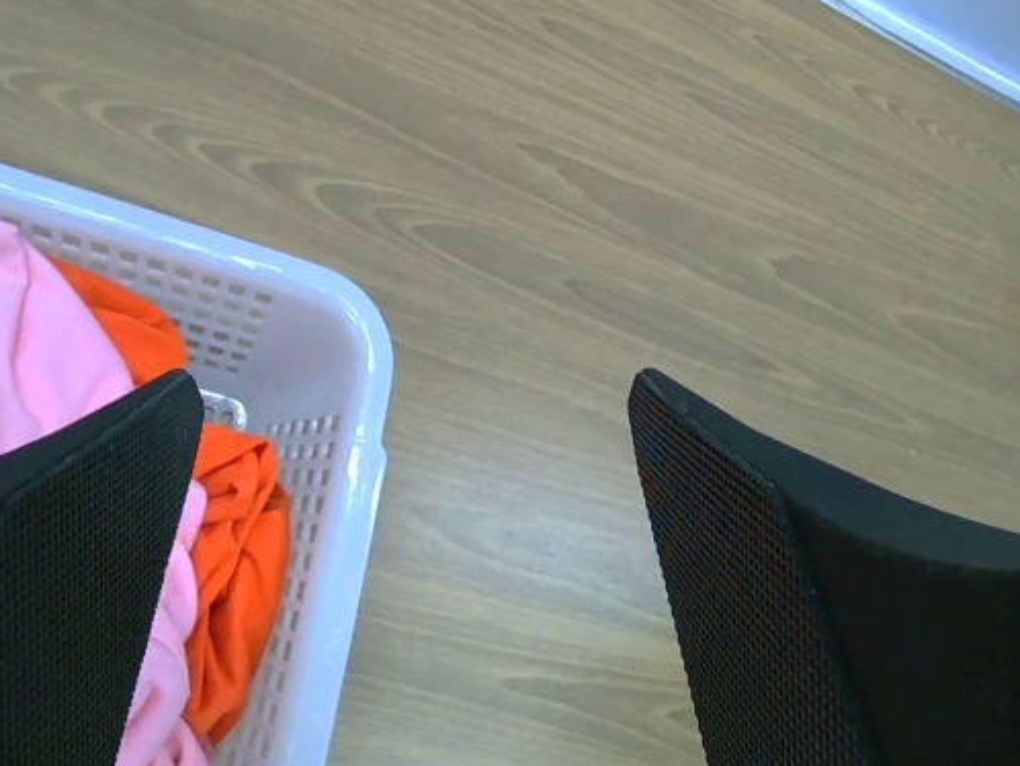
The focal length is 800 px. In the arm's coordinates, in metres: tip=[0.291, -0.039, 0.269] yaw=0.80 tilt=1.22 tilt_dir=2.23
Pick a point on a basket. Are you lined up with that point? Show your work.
Basket: at (285, 336)
Where the gripper would land if lowered vertically: (269, 472)
Gap right in the picture ~ 0.004 m
Gap up in the picture ~ 0.054 m
Picture right, in the arm's axes = (cos(yaw), sin(yaw)) = (cos(0.80), sin(0.80)) = (0.697, 0.717)
Picture up, in the arm's axes = (-sin(yaw), cos(yaw)) = (-0.717, 0.697)
Move = gap right * picture right + gap up * picture up = 0.004 * (0.697, 0.717) + 0.054 * (-0.717, 0.697) = (-0.036, 0.041) m
Target = tip + move = (0.291, -0.039) + (-0.036, 0.041) = (0.255, 0.002) m
Distance to move = sqrt((-0.036)**2 + 0.041**2) = 0.055 m
Lined up (within 0.02 m)? 0.055 >= 0.02, so no
